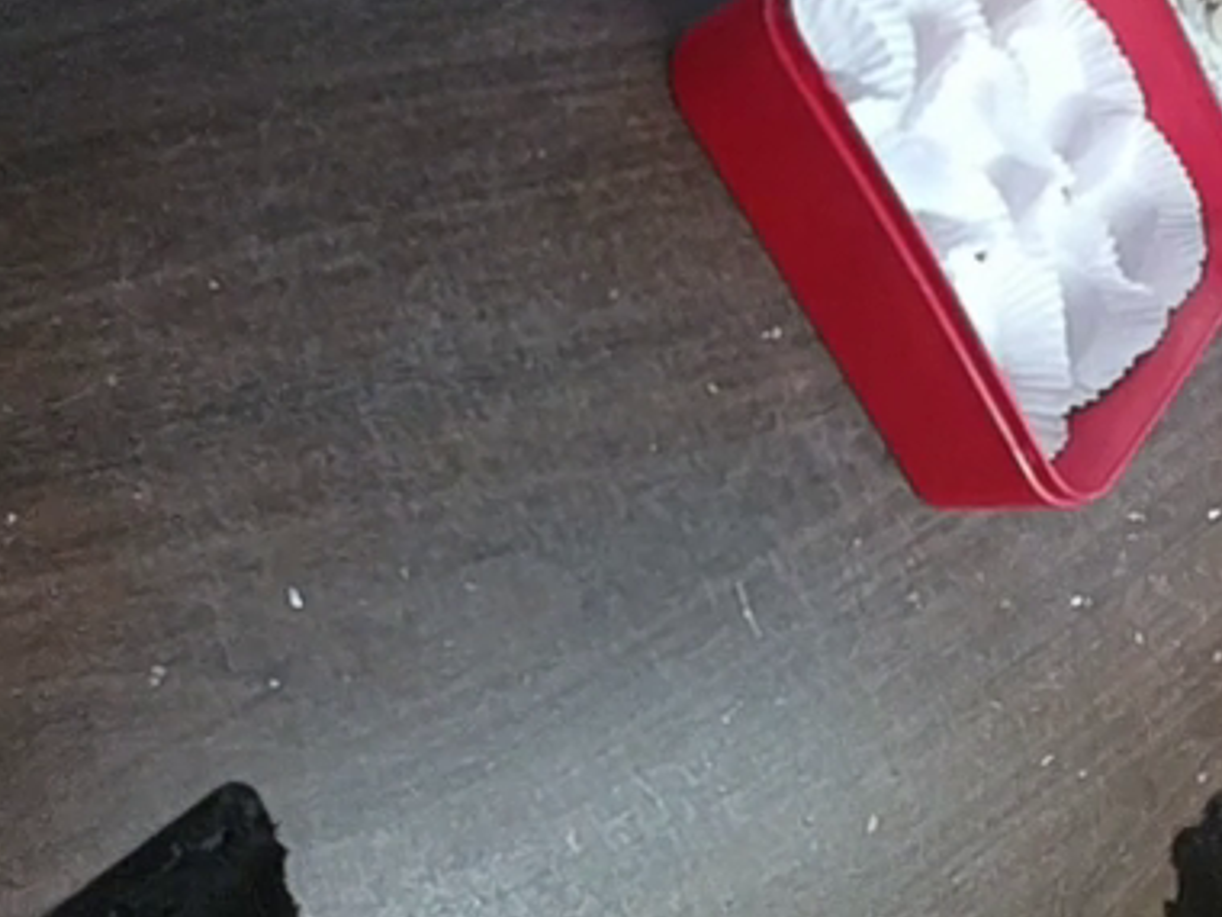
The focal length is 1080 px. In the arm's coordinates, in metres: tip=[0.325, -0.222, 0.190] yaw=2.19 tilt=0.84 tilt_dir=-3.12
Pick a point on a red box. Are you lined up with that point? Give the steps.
Red box: at (776, 130)
Where the gripper would land if it went straight down: (336, 673)
Offset right in the picture ≈ 0.103 m
Offset up in the picture ≈ 0.149 m
Picture right, in the arm's axes = (cos(yaw), sin(yaw)) = (cos(2.19), sin(2.19)) = (-0.580, 0.814)
Picture up, in the arm's axes = (-sin(yaw), cos(yaw)) = (-0.814, -0.580)
Move = offset right · picture right + offset up · picture up = 0.103 · (-0.580, 0.814) + 0.149 · (-0.814, -0.580) = (-0.181, -0.003) m
Goal = tip + move = (0.325, -0.222) + (-0.181, -0.003) = (0.144, -0.225) m
Distance to move = √((-0.181)² + (-0.003)²) = 0.181 m
Lined up (within 0.02 m)? 0.181 ≥ 0.02, so no
